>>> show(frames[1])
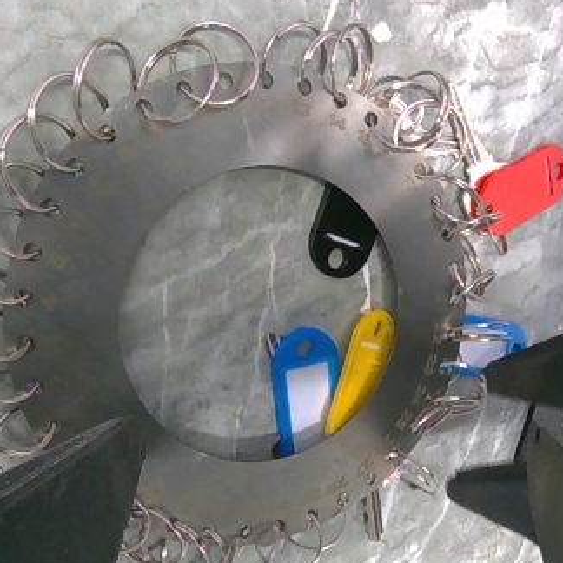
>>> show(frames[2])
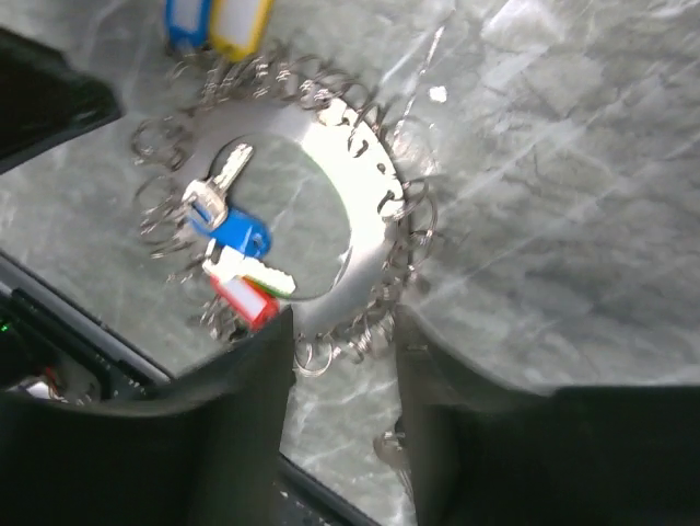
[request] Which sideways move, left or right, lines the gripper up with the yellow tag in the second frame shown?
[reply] Left
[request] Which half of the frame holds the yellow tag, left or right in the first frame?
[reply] Right
